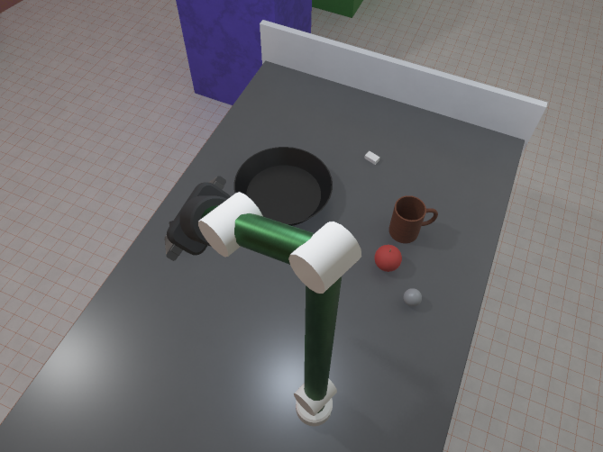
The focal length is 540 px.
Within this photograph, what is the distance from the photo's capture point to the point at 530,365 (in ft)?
5.991

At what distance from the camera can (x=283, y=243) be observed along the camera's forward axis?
1.936 feet

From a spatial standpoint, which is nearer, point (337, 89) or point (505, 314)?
point (337, 89)

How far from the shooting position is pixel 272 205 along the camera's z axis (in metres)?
1.330

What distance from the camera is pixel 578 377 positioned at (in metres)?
1.803

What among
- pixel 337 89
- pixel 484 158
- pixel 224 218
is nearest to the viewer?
pixel 224 218

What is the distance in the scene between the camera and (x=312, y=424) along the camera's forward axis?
103.3cm

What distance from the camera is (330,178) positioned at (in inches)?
52.30

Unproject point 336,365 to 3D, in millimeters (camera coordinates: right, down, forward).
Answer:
(72, 285, 1114)

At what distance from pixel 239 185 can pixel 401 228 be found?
1.333ft

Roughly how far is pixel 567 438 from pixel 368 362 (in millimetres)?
988

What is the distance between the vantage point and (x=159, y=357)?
44.11 inches

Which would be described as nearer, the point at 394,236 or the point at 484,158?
the point at 394,236

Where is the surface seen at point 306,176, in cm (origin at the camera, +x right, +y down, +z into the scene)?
(1.4, -12.8, 138.3)

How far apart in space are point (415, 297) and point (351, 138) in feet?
1.666

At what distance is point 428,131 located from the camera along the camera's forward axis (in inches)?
58.29

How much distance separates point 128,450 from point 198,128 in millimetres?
1640
